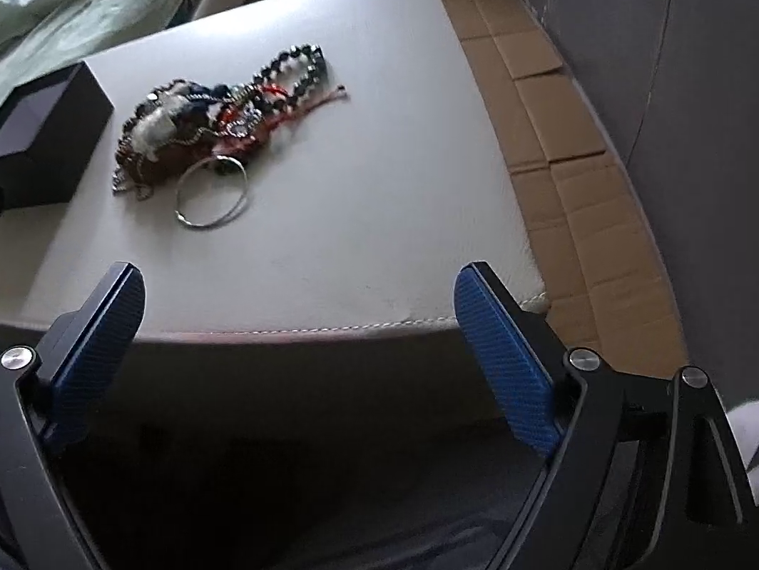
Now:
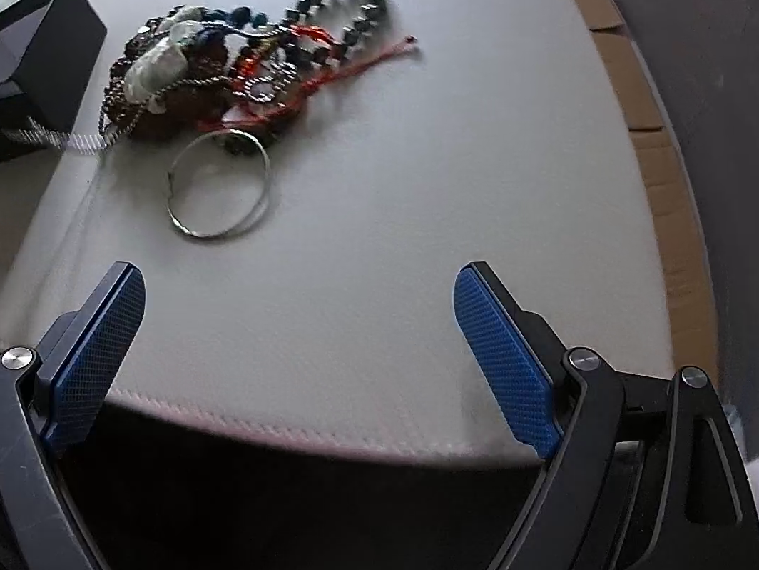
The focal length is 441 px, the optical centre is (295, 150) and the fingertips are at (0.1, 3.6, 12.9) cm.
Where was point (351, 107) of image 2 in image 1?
[301, 135]
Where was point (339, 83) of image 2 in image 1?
[293, 121]
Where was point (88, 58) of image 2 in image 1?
[97, 126]
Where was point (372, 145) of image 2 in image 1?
[318, 159]
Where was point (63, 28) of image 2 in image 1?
[77, 103]
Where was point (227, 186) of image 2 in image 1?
[217, 193]
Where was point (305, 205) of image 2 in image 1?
[272, 197]
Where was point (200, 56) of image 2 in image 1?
[187, 123]
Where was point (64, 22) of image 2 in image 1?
[78, 98]
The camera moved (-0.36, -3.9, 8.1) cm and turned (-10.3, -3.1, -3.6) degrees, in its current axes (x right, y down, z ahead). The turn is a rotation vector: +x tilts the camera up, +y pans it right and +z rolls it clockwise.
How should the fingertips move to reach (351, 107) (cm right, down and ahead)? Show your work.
In image 1: (301, 135)
Lens distortion: small
Without the rotation = (301, 135) rotated by (10.3, 3.1, 3.6) degrees = (329, 55)
Parallax in y = 55 - 107 = -52 px
Pixels from centre = 55 - 150 = -95 px
Depth = (focal length * move down - pixels from centre * move ahead) / parallax = (441 * (-3.9) - (-95) * 8.1) / (-52) = (-1719.9 - (-769.5)) / (-52) = -950.4 / (-52) = 18.3 cm
Right of the camera = (x - centre x) * depth / focal length = (351 - 295) * 18.3 / 441 = 2.3 cm
Down from the camera = (y - centre y) * depth / focal length = (107 - 150) * 18.3 / 441 = -1.8 cm
From the fingertips = (right, down, depth) - fingertips = (2.3, -1.8, 18.3) - (0.1, 3.6, 12.9) = (2.2, -5.4, 5.4) cm
If I closed now, would that point be between the fingertips? no
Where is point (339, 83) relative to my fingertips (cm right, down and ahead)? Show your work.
In image 1: (293, 121)
Lens distortion: small
Without the rotation = (293, 121) rotated by (10.3, 3.1, 3.6) degrees = (322, 40)
Parallax in y = 40 - 83 = -43 px
Pixels from centre = 40 - 150 = -110 px
Depth = (focal length * move down - pixels from centre * move ahead) / parallax = (441 * (-3.9) - (-110) * 8.1) / (-43) = (-1719.9 - (-891)) / (-43) = -828.9 / (-43) = 19.3 cm
Right of the camera = (x - centre x) * depth / focal length = (339 - 295) * 19.3 / 441 = 1.9 cm
Down from the camera = (y - centre y) * depth / focal length = (83 - 150) * 19.3 / 441 = -2.9 cm
From the fingertips = (right, down, depth) - fingertips = (1.9, -2.9, 19.3) - (0.1, 3.6, 12.9) = (1.8, -6.5, 6.4) cm
If I closed now, would that point be between the fingertips? no
